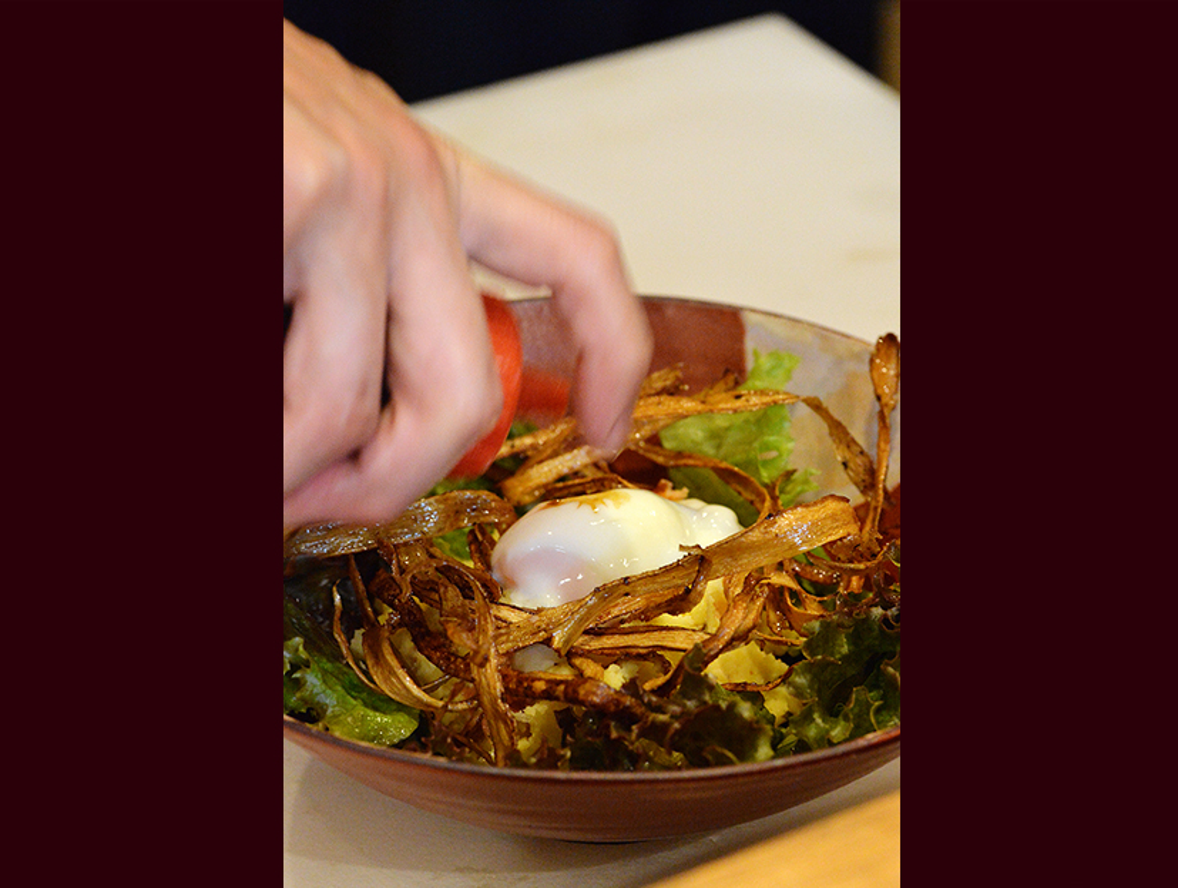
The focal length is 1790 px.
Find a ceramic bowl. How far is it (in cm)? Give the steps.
Position in the image: (660, 788)
Endpoints: (549, 835), (805, 322)
Span in the image = √((805 − 549)² + (835 − 322)²) = 573 px
Physical span ≈ 13.9 cm
Distance = focal length × physical span / span in the image = 1790 × 13.9 / 573 = 43.4 cm
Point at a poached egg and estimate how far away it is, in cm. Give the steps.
Position in the image: (600, 542)
Endpoints: (492, 570), (731, 510)
Span in the image = √((731 − 492)² + (570 − 510)²) = 246 px
Physical span ≈ 7.3 cm
Distance = focal length × physical span / span in the image = 1790 × 7.3 / 246 = 53.1 cm
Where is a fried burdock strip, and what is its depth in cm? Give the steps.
Position in the image: (685, 572)
Endpoints: (500, 643), (851, 509)
Span in the image = √((851 − 500)² + (643 − 509)²) = 376 px
Physical span ≈ 10.4 cm
Distance = focal length × physical span / span in the image = 1790 × 10.4 / 376 = 49.5 cm
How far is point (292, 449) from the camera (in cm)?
33.2
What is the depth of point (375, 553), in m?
0.525
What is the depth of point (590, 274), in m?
0.389
